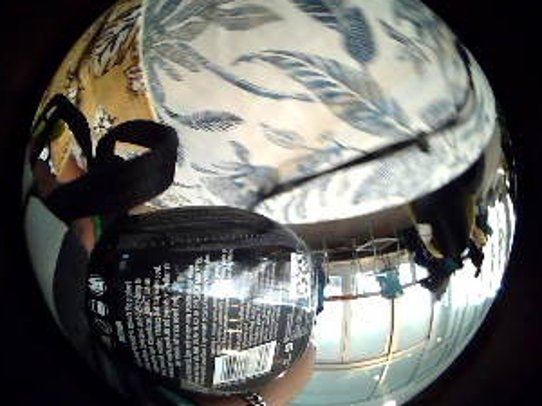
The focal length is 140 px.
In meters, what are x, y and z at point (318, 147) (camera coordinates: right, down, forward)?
(0.036, -0.041, 0.096)

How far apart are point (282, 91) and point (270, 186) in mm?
87

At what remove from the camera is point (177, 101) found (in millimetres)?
68

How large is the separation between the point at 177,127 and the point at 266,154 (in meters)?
0.07

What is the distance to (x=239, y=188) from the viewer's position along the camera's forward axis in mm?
144

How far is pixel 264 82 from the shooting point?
0.203 ft

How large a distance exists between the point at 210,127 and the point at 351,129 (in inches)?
3.92

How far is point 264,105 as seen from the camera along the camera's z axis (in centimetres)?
7.4

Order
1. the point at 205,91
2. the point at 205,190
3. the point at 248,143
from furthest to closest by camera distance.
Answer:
the point at 205,190
the point at 248,143
the point at 205,91

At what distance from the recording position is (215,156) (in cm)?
10.9

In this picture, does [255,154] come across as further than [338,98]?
Yes

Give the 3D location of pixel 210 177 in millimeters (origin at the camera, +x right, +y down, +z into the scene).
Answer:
(-61, -25, 132)

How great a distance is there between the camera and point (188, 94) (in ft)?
0.21

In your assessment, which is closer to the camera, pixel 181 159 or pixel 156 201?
pixel 181 159

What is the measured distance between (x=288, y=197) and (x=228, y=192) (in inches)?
2.60

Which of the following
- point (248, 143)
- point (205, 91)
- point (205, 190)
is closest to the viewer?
point (205, 91)

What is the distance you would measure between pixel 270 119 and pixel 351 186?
100 millimetres

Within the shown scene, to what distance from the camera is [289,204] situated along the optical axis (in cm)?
16.1

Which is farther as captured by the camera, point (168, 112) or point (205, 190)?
point (205, 190)

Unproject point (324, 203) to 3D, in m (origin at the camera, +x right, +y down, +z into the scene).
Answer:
(0.060, 0.000, 0.153)

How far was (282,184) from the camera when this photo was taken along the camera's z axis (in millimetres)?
134

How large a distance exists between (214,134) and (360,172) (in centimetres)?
12.6

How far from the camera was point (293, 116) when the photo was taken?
79 mm
